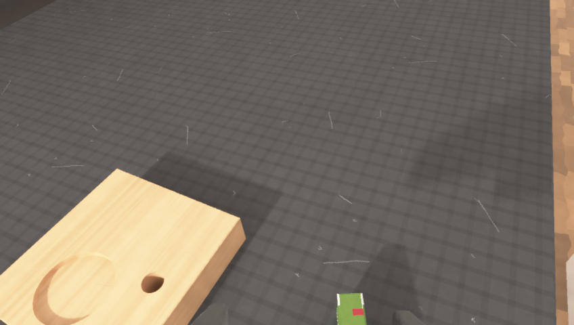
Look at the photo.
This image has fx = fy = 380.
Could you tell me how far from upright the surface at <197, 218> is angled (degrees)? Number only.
90
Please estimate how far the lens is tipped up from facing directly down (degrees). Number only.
45
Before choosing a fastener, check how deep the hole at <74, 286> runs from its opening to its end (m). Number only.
0.004
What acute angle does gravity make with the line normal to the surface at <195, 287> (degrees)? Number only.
90
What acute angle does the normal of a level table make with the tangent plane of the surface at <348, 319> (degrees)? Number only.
90
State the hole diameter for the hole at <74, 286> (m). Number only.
0.043
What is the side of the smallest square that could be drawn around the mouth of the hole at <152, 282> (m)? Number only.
0.012
